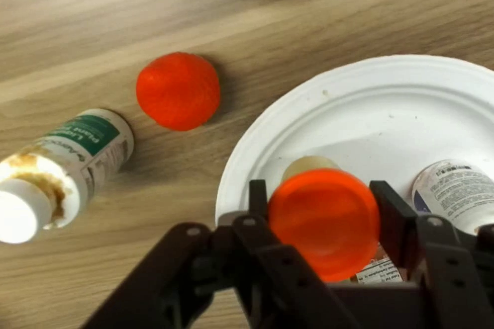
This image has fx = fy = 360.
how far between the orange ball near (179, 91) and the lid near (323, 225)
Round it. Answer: approx 4 inches
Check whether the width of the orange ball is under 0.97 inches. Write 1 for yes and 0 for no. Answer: 0
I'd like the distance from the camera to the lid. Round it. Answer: The depth is 6 inches.
